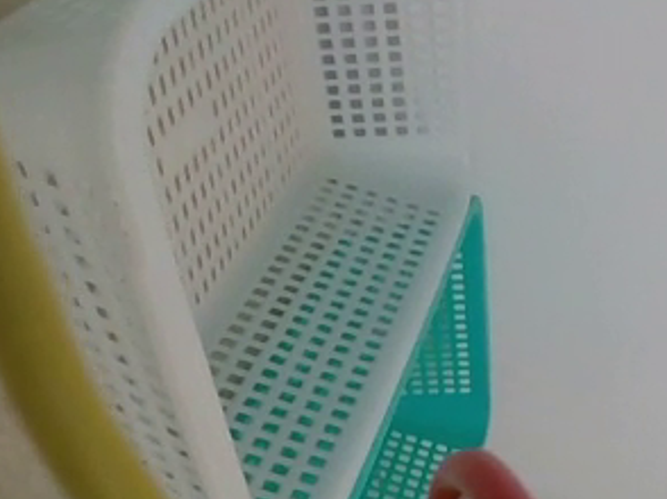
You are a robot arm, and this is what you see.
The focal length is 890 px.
Pixel (282, 447) sits 16.8 inches from the camera.
The scene depth at pixel (98, 257) is 11.2 inches.
The z-distance from the camera to pixel (305, 48) is 21.8 inches.
Measured from the camera, the closer of pixel (116, 230) and pixel (316, 55) is pixel (116, 230).
The range from the camera to pixel (570, 32) is 24.1 inches.
Pixel (116, 230) and pixel (305, 48) sit about 12.9 inches from each other.
In camera coordinates, pixel (454, 57) has a depth of 21.8 inches.
